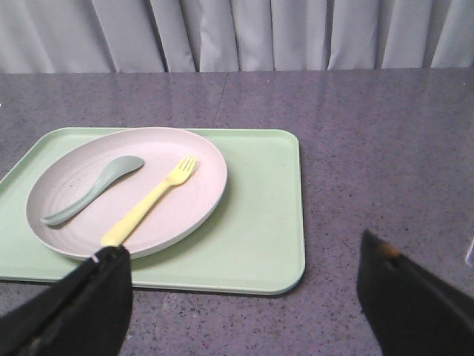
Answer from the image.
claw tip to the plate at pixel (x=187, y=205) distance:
31.3 cm.
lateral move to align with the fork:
7.6 cm left.
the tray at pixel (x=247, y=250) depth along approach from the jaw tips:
22.0 cm.
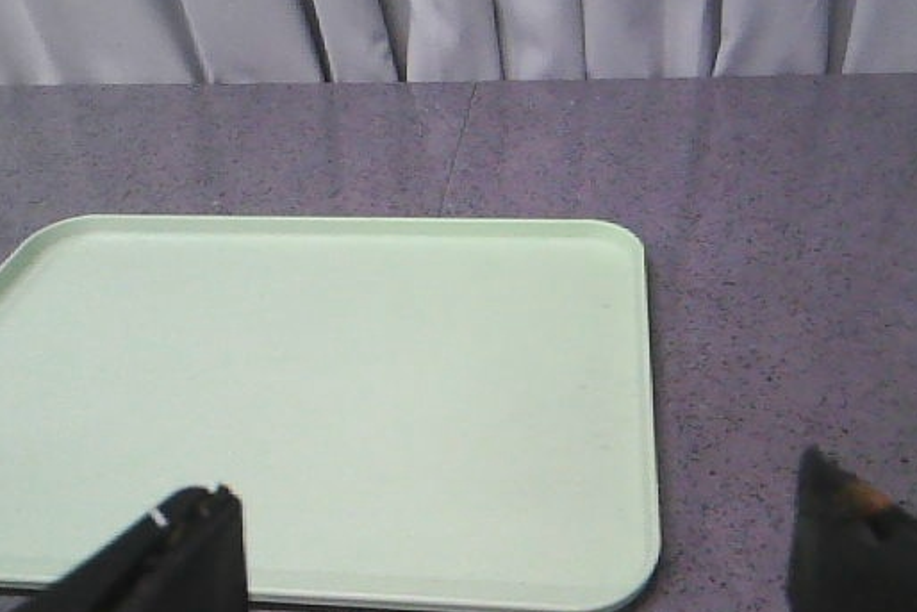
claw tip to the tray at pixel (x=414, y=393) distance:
31.5 cm.
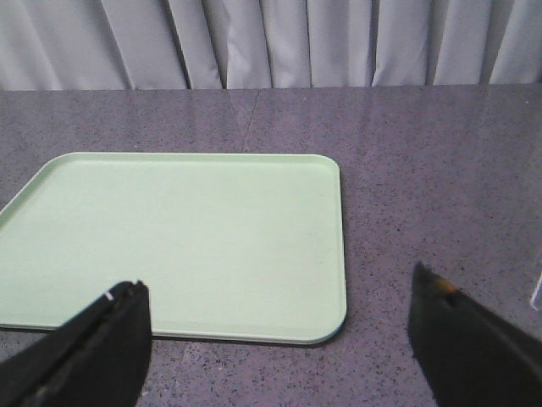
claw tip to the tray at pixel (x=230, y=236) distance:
31.5 cm.
